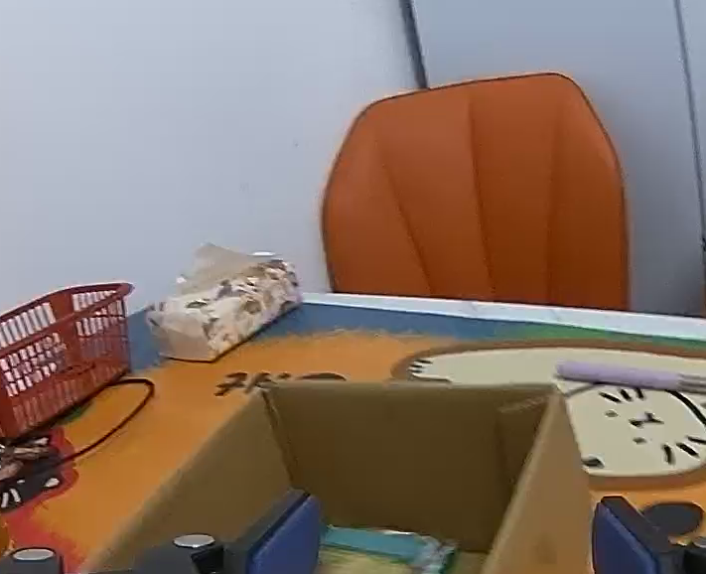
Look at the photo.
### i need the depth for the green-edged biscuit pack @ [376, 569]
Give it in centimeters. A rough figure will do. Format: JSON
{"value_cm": 32}

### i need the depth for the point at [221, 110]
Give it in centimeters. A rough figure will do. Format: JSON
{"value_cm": 101}

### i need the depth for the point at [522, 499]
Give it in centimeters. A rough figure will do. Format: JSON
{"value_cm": 23}

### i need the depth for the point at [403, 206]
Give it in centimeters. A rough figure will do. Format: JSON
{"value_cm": 116}

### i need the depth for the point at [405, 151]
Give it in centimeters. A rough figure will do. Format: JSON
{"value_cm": 116}

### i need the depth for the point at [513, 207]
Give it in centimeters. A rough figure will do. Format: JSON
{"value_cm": 111}

